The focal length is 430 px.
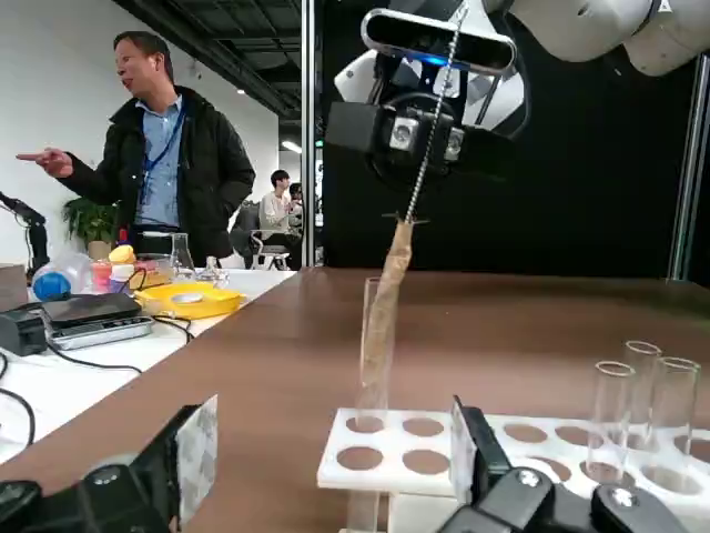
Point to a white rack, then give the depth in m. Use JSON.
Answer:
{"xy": [555, 439], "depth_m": 0.232}

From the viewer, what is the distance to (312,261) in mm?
1444

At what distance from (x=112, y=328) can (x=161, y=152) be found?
2.878 feet

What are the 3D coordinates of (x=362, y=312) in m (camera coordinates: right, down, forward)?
(0.010, 0.080, 0.866)

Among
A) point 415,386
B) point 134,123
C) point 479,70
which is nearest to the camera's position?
point 479,70

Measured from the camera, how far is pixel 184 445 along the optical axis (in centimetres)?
12.2

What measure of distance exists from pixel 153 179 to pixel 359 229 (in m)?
0.69

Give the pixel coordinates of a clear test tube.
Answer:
[374, 360]

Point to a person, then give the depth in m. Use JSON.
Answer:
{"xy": [168, 167], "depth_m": 1.392}

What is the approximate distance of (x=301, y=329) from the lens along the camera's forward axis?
2.456 ft

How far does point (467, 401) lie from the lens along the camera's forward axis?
48.7 centimetres

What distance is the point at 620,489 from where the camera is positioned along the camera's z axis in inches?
3.54

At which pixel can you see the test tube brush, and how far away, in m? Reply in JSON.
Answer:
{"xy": [385, 293], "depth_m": 0.232}

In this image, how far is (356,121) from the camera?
0.36 m

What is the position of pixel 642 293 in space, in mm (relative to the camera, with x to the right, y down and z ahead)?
(729, 54, 1089)

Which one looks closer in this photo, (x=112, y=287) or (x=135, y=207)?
(x=112, y=287)

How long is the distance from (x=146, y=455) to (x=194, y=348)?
0.58 metres

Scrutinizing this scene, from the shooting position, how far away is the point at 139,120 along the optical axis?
138.9cm

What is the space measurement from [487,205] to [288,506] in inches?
47.27

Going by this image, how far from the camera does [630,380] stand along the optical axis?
0.18 m

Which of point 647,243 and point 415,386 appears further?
point 647,243
